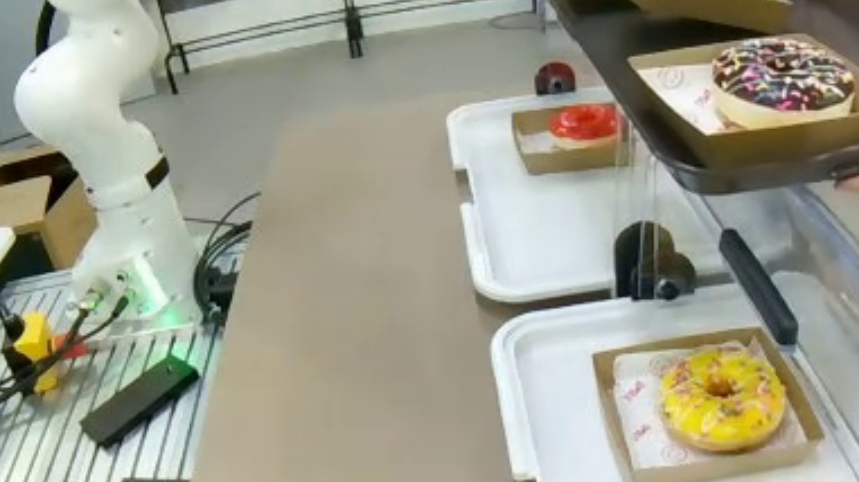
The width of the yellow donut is 0.092 metres.
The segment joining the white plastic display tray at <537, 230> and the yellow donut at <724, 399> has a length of 0.327 metres.
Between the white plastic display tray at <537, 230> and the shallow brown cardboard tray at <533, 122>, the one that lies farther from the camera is the shallow brown cardboard tray.
